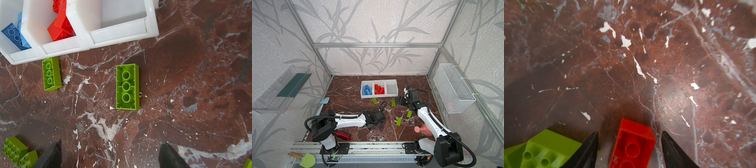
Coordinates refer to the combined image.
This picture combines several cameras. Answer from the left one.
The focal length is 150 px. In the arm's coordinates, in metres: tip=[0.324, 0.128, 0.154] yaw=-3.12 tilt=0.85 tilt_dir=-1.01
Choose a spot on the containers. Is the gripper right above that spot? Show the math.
Containers: at (117, 36)
Going straight down, the gripper lands at: (156, 123)
Gap right in the picture ≈ -0.041 m
Gap up in the picture ≈ 0.123 m
Picture right, in the arm's axes = (cos(yaw), sin(yaw)) = (cos(-3.12), sin(-3.12)) = (-1.000, -0.022)
Picture up, in the arm's axes = (-sin(yaw), cos(yaw)) = (0.022, -1.000)
Move = gap right * picture right + gap up * picture up = -0.041 * (-1.000, -0.022) + 0.123 * (0.022, -1.000) = (0.044, -0.122) m
New position = tip + move = (0.324, 0.128) + (0.044, -0.122) = (0.368, 0.006) m
Distance to move = sqrt(0.044^2 + (-0.122)^2) = 0.130 m
Lined up (within 0.02 m)? 0.130 >= 0.02, so no
